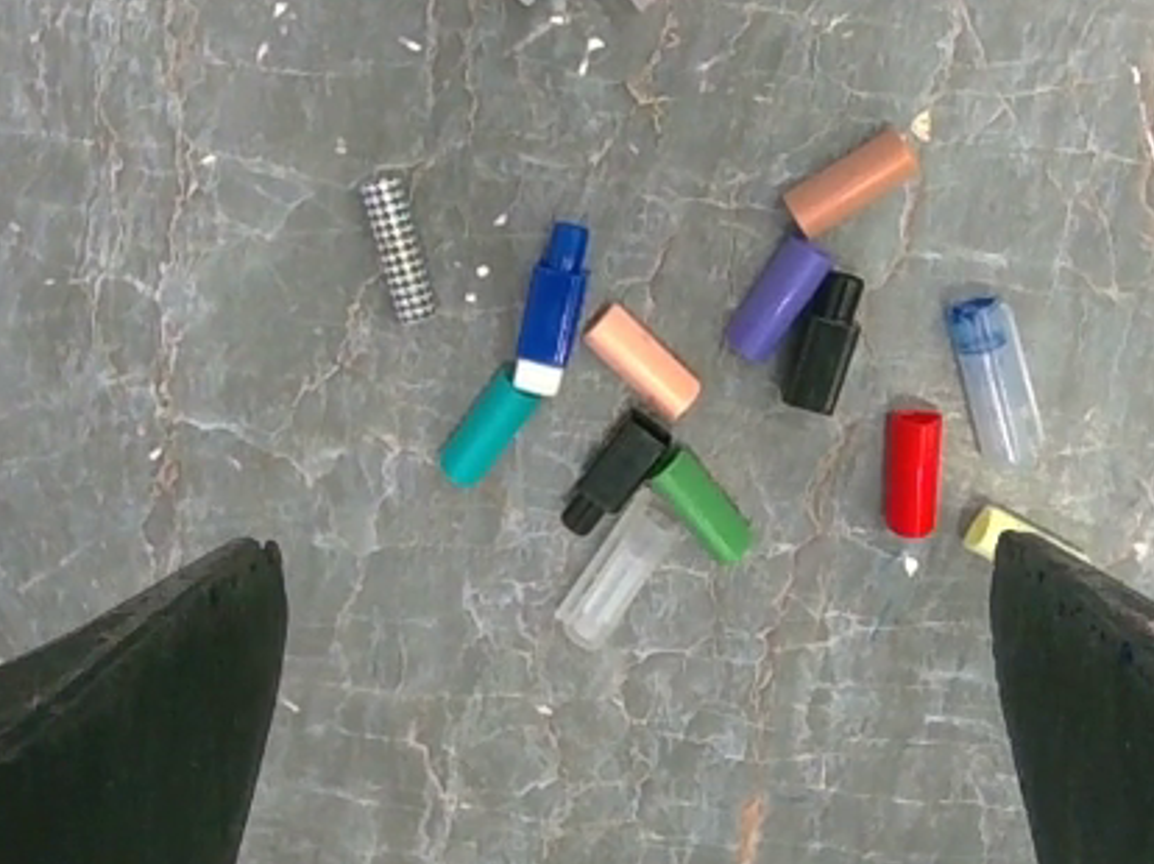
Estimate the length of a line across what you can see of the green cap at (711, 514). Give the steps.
Actual size ≈ 3.2 cm
Endpoints: (664, 461), (746, 552)
Size in pixels = √((746 − 664)² + (552 − 461)²) = 122 px
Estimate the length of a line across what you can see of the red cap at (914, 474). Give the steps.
Actual size ≈ 3.2 cm
Endpoints: (914, 411), (914, 539)
Size in pixels = 539 − 411 = 128 px
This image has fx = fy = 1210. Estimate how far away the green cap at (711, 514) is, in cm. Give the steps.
Depth = focal length × actual size ÷ size in pixels = 1210 × 3.2 ÷ 122 = 31.7 cm
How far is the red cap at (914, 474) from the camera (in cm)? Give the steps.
Depth = focal length × actual size ÷ size in pixels = 1210 × 3.2 ÷ 128 = 30.2 cm
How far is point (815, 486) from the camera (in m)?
0.308
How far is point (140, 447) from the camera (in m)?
0.318
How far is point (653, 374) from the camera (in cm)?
29.3
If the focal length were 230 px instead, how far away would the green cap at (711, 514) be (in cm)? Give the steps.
Depth = focal length × actual size ÷ size in pixels = 230 × 3.2 ÷ 122 = 6.0 cm
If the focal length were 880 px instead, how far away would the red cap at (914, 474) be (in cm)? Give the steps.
Depth = focal length × actual size ÷ size in pixels = 880 × 3.2 ÷ 128 = 22.0 cm
